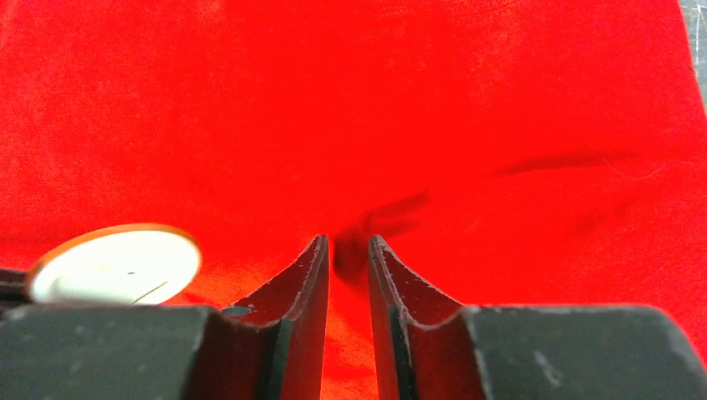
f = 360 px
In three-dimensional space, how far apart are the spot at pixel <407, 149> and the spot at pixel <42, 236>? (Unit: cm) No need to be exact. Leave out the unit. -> 19
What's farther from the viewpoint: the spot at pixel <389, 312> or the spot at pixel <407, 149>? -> spot at pixel <407, 149>
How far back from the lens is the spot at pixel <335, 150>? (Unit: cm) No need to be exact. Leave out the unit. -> 17
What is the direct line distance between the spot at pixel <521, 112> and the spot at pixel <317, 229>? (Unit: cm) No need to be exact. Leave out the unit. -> 11
